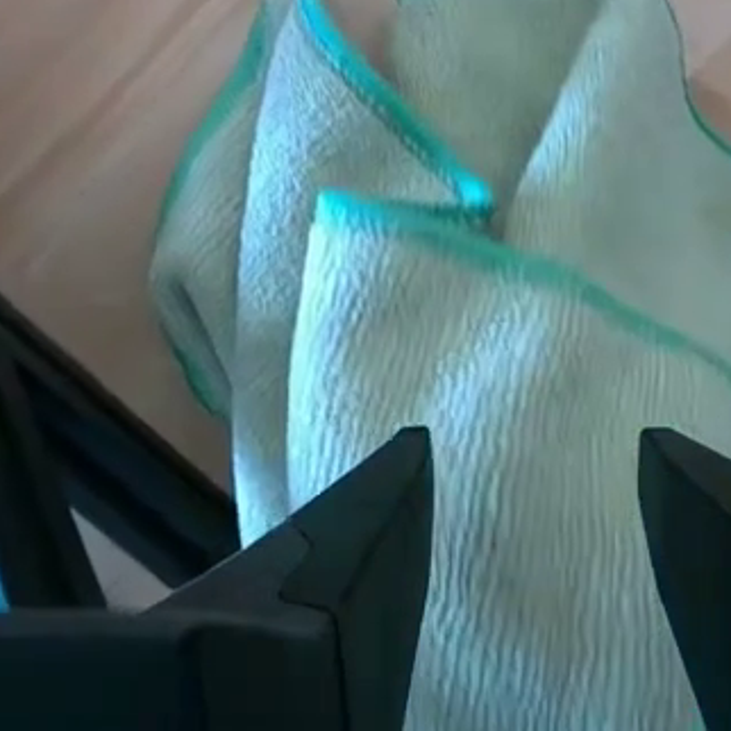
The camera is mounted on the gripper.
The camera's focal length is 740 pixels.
Input: How much reach is still needed along the approach axis to get level with the towel at 539,312? Round it. Use a full sentence.
Output: The remaining forward travel before the fingers are even with the towel at 539,312 is 5 cm.
